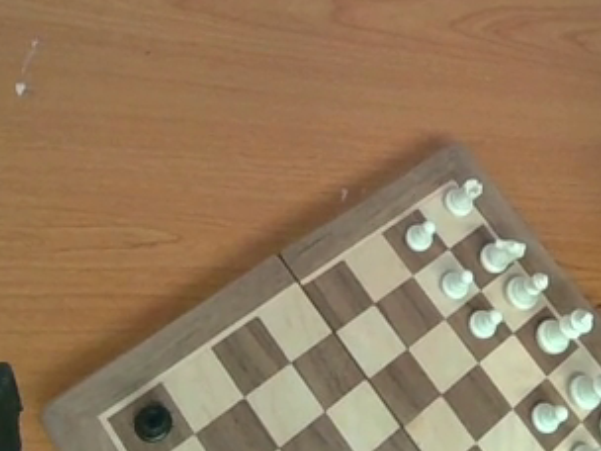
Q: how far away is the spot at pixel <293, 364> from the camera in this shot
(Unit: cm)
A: That's 42.1 centimetres.
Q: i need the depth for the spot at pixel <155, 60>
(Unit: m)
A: Its depth is about 0.497 metres.
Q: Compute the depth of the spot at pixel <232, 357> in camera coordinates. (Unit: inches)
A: It's roughly 16.4 inches from the lens.
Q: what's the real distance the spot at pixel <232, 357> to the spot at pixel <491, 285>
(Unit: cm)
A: ~15.7 centimetres
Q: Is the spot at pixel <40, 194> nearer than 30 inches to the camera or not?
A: yes
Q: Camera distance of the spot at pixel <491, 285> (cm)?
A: 45.8 centimetres.
